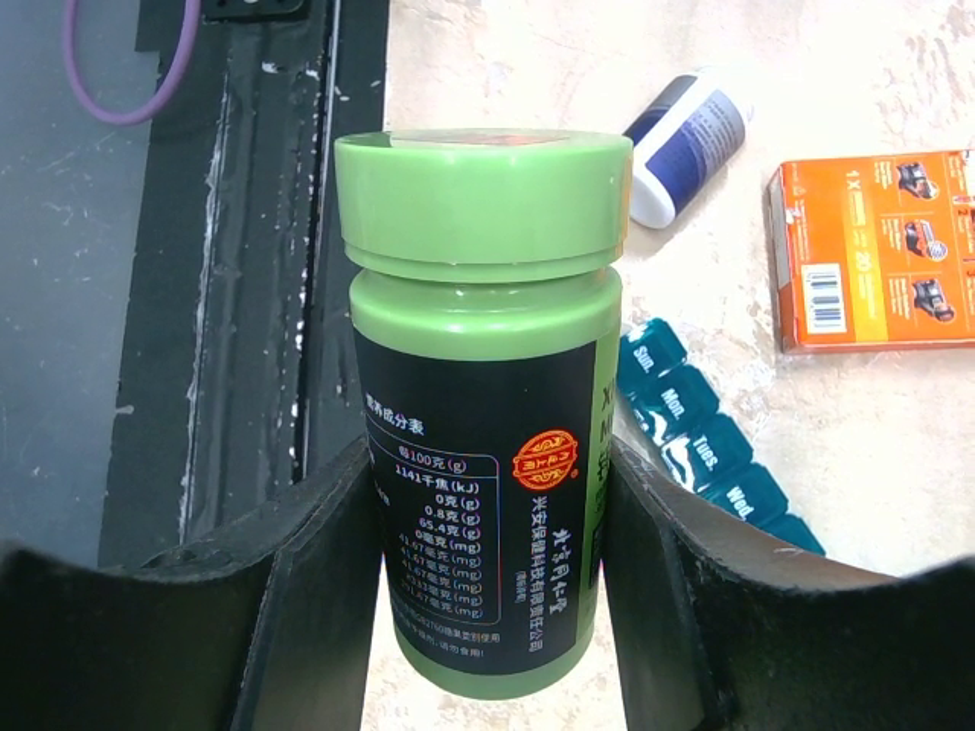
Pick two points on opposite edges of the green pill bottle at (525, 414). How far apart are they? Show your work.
Physical span ≈ 4.4 cm
Edge pixels: (366, 414), (611, 414)
Apparent span = 611 − 366 = 245 px
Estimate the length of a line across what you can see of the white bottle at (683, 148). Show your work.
Physical span ≈ 4.6 cm
Edge pixels: (644, 112), (711, 174)
Apparent span = √((711 − 644)² + (174 − 112)²) = 91 px
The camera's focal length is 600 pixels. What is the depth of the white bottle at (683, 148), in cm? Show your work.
Depth = focal length × physical span / apparent span = 600 × 4.6 / 91 = 30.3 cm
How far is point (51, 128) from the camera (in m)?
0.387
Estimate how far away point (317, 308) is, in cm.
35.5
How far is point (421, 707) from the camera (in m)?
0.313
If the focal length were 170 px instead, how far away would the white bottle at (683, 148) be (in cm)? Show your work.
Depth = focal length × physical span / apparent span = 170 × 4.6 / 91 = 8.6 cm
